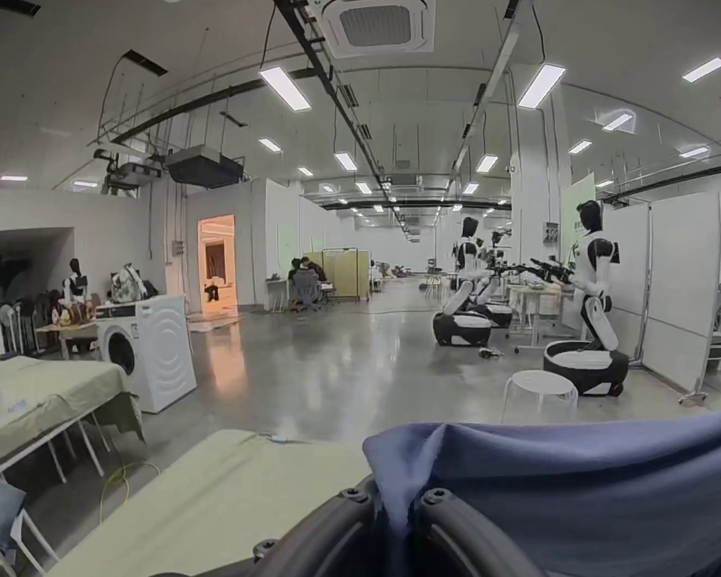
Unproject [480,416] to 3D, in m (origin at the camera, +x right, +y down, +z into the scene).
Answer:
(0.796, 0.842, 1.833)

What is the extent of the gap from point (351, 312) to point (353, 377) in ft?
12.048

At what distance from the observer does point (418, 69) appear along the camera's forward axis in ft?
17.866

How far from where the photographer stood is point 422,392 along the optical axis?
2.328 m

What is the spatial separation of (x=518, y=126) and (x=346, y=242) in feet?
16.231

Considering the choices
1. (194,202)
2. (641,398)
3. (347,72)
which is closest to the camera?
(641,398)

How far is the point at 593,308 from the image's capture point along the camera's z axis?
6.451 feet

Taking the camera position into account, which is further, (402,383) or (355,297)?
(355,297)

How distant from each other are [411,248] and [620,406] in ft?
21.658

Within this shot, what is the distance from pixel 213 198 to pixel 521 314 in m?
7.096

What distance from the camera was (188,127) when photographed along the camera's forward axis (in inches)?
247.28

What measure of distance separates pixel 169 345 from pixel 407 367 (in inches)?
86.24

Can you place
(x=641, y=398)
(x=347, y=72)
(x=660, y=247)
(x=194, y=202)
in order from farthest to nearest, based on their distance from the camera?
(x=194, y=202) > (x=347, y=72) > (x=660, y=247) > (x=641, y=398)

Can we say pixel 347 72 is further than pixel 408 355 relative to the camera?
Yes

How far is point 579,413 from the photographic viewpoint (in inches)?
65.69

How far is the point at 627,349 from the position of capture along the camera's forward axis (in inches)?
101.66

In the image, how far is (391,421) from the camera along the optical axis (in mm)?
1872

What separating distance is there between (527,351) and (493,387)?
50.78 inches

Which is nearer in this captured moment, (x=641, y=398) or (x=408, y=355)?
(x=641, y=398)

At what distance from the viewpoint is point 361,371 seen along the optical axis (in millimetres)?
2951

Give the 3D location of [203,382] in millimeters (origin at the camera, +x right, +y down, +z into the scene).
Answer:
(-1531, 831, 2660)

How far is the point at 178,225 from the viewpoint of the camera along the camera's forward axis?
6812mm

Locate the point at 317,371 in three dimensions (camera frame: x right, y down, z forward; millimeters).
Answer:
(-432, 806, 2973)
